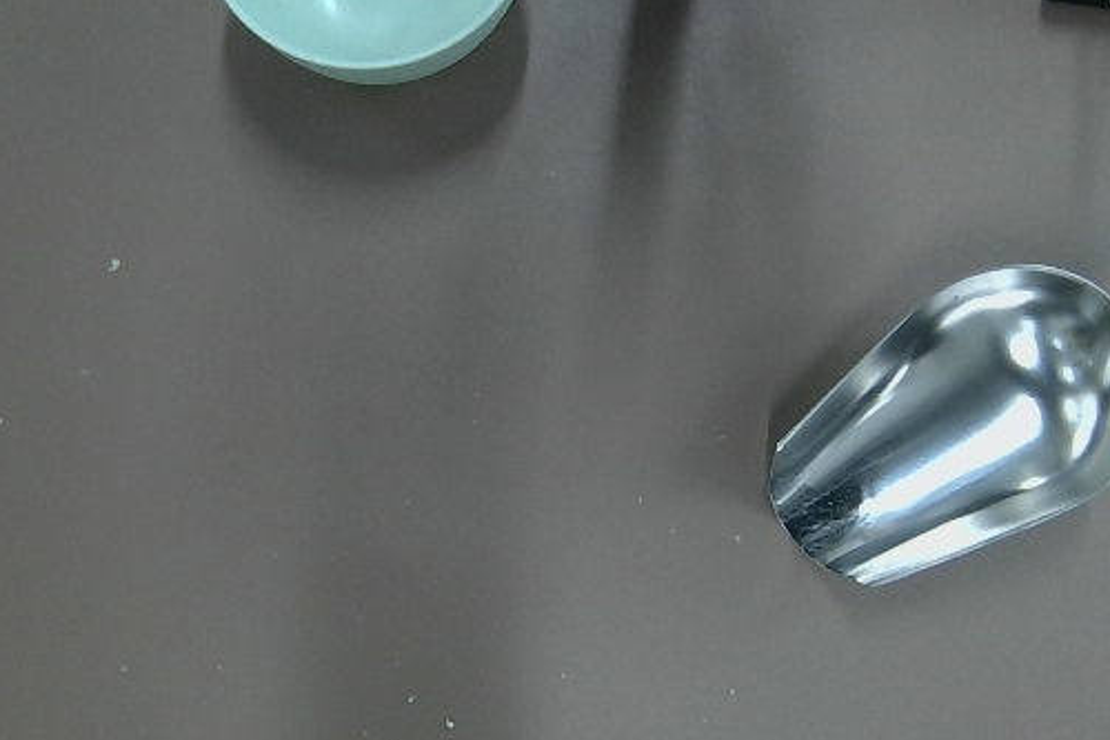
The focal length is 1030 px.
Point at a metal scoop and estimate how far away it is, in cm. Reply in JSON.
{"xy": [1000, 405], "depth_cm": 40.5}
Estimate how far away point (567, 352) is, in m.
0.442
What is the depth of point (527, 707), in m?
0.430
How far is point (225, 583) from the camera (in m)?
0.439
